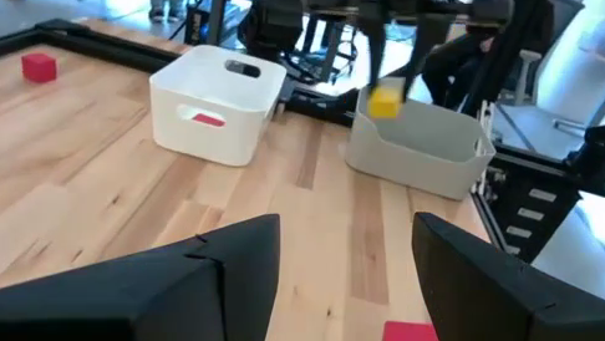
Report the depth value at the spot at (47, 152). About 44.1cm
How far does the camera sit from the spot at (285, 250)? About 40.5cm
Camera-wise, the spot at (127, 1) or the spot at (84, 178), which is closer? The spot at (84, 178)
